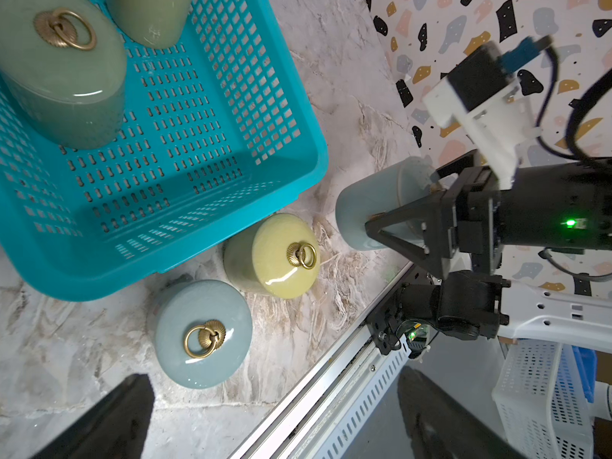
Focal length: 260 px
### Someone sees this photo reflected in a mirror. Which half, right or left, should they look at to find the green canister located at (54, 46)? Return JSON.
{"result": "right"}

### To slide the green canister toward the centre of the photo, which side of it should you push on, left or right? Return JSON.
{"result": "left"}

